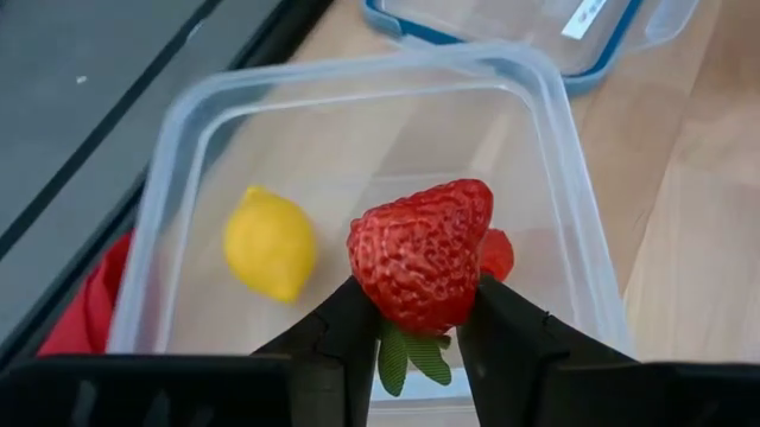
The horizontal direction the red toy strawberry at <423, 252> must move in the image to reach the yellow lemon is left.
Pushing the red toy strawberry at <423, 252> to the yellow lemon moves it, in depth from the camera, farther
best vertical move in the frame to get away from the red toy strawberry at <423, 252>: down
